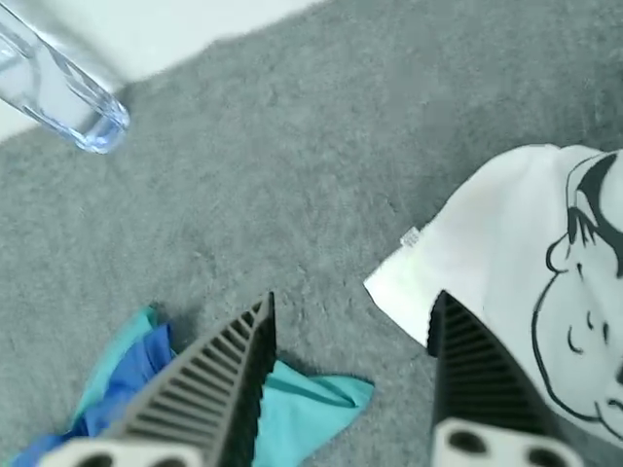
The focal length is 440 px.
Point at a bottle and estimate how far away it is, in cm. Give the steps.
Pixel: (44, 85)
Endpoints: (26, 113), (70, 60)
Size in pixels = sqrt((70 - 26)**2 + (113 - 60)**2) = 69 px
Physical size ~ 6.0 cm
Depth = focal length * physical size / size in pixels = 440 * 6.0 / 69 = 38.3 cm
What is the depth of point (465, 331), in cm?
10.7
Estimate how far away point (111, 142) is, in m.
0.44
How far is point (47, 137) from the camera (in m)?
0.47
